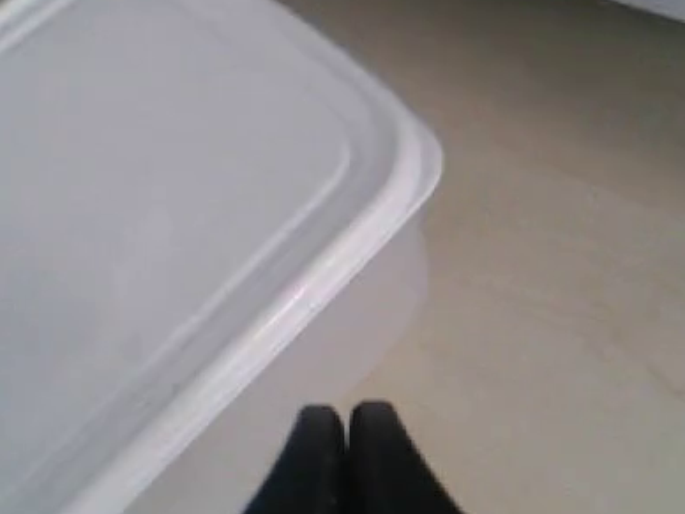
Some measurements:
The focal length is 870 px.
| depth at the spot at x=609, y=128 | 251 mm |
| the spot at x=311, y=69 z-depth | 202 mm |
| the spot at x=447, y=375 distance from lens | 225 mm |
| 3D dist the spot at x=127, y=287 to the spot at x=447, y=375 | 86 mm |
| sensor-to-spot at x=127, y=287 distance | 188 mm |
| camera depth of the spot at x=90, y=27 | 228 mm |
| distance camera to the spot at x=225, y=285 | 182 mm |
